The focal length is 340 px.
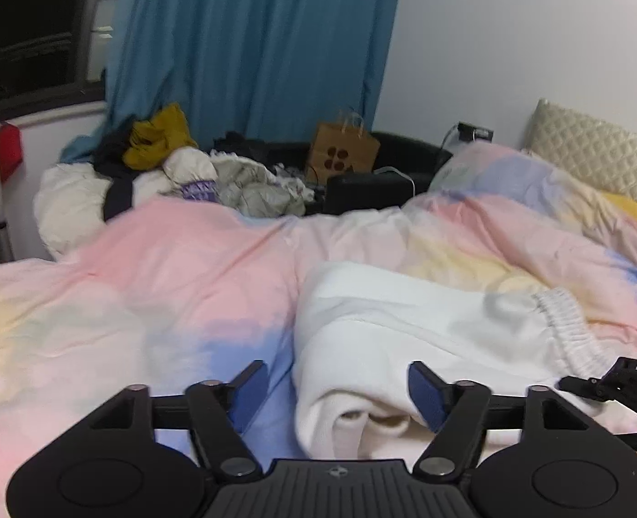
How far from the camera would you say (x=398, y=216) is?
0.70 metres

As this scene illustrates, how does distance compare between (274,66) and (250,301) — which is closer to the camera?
(250,301)

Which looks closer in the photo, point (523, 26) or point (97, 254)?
point (97, 254)

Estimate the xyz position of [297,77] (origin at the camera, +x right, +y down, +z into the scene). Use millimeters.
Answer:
(-127, -964, 1612)

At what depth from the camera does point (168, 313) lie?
36.5 centimetres

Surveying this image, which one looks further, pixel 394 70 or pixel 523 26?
pixel 394 70

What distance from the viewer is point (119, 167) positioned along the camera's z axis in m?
1.03

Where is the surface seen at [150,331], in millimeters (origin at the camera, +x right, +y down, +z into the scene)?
(-188, 77, 339)

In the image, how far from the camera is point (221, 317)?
1.228 feet

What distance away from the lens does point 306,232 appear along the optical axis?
562 millimetres

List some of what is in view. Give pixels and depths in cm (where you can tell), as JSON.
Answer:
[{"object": "white knit garment", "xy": [418, 329]}, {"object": "ribbed waistband", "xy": [568, 329]}, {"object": "black case", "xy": [371, 192], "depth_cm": 113.2}, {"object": "pastel duvet", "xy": [162, 288], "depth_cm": 39.9}, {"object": "brown paper bag", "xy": [341, 155], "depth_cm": 155.8}]

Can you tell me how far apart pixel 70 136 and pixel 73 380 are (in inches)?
56.45

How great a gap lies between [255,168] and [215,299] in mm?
878

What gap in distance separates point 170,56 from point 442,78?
1.31 m

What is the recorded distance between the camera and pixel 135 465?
0.05 meters

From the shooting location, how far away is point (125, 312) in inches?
14.06

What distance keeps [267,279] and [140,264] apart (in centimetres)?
18.2

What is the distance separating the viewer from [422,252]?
597mm
